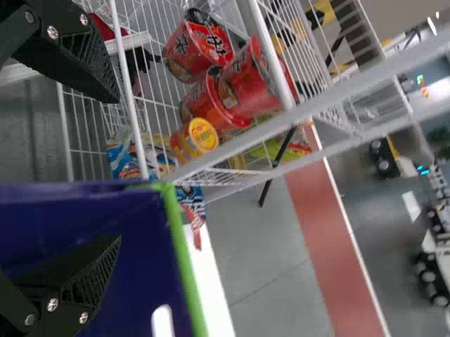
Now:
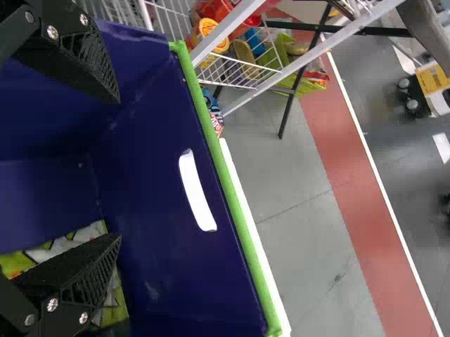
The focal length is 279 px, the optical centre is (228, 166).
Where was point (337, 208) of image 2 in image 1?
[314, 279]
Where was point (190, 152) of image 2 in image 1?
[166, 307]
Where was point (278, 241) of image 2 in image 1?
[253, 324]
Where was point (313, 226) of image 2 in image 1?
[291, 301]
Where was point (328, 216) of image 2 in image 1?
[306, 288]
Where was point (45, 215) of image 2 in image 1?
out of view
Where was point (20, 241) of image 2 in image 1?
out of view
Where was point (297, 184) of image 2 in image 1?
[275, 254]
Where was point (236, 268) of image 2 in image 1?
out of view
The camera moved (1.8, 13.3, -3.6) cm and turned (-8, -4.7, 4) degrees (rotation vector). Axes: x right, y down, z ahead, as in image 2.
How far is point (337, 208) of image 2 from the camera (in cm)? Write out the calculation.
Match in image 1: (314, 279)
Lens distortion: small
Without the rotation = (314, 279) rotated by (8, 4.7, -4) degrees = (342, 232)
Disparity in y = 232 - 208 = 24 px
Pixels from centre = 232 - 166 = 66 px
Depth = (focal length * move down - pixels from centre * move ahead) / disparity = (279 * 13.3 - 66 * (-3.6)) / 24 = (3710.7 - (-237.6)) / 24 = 3948.3 / 24 = 164.5 cm
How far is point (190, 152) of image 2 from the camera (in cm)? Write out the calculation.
Match in image 1: (166, 307)
Lens distortion: small
Without the rotation = (166, 307) rotated by (8, 4.7, -4) degrees = (200, 262)
Disparity in y = 262 - 152 = 110 px
Pixels from centre = 262 - 166 = 96 px
Depth = (focal length * move down - pixels from centre * move ahead) / disparity = (279 * 13.3 - 96 * (-3.6)) / 110 = (3710.7 - (-345.6)) / 110 = 4056.3 / 110 = 36.9 cm
